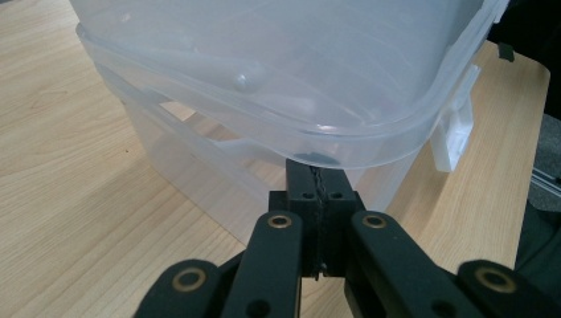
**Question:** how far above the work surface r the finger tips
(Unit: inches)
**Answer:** The tips are 4.5 inches up.

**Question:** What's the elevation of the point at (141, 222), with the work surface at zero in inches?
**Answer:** Its height is 0.0 inches.

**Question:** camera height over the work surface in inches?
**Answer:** It's 8.3 inches up.

